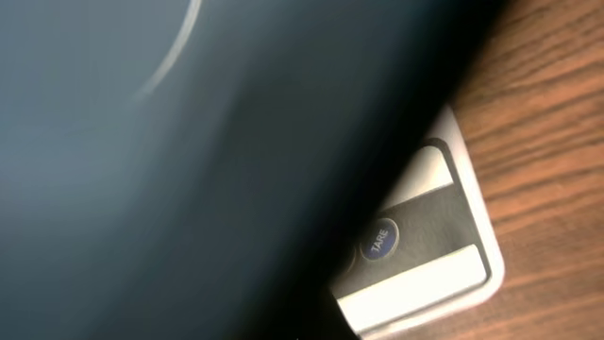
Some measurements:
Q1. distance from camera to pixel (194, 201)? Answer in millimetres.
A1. Somewhere near 121 mm.

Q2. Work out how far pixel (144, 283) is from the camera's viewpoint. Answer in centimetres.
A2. Estimated at 12.8 cm.

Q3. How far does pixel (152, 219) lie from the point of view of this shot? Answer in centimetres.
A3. Looks like 12.3 cm.

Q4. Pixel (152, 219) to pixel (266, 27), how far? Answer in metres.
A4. Estimated: 0.087 m.

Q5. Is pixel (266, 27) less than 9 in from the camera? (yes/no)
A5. Yes

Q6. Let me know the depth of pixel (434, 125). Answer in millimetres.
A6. Depth: 87 mm.

